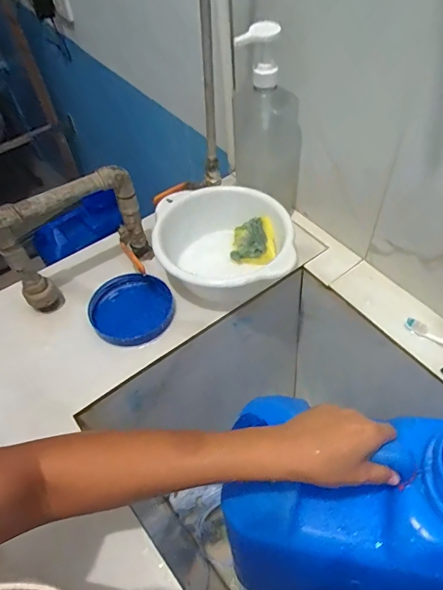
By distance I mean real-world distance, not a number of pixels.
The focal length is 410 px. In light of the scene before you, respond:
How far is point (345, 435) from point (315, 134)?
475 mm

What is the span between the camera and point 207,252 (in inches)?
26.95

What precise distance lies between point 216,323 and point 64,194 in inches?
10.42

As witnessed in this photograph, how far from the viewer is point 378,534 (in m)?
0.37

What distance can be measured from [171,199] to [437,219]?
388 millimetres

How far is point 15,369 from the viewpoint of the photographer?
2.009 feet

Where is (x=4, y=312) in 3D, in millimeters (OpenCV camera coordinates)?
(-332, 30, 665)

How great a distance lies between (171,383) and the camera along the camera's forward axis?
63.8 centimetres

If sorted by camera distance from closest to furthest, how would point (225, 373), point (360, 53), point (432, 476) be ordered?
1. point (432, 476)
2. point (360, 53)
3. point (225, 373)

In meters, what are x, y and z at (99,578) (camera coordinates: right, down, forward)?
(-0.130, 0.301, 0.418)

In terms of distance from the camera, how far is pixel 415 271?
0.59m

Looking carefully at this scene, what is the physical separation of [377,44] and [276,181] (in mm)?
226

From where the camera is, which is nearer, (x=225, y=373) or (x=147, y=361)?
(x=147, y=361)

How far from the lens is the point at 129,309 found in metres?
0.62

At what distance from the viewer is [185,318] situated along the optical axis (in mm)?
618

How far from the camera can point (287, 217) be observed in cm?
62.5

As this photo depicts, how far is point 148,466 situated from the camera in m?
0.33

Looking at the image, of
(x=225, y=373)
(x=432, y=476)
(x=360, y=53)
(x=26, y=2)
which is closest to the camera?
(x=432, y=476)

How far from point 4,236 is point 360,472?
1.650 feet

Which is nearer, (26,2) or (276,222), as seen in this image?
(276,222)

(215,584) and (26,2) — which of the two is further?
(26,2)

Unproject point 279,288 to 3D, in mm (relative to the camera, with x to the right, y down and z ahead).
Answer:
(95, -9, 664)

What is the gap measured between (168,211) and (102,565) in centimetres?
48.4
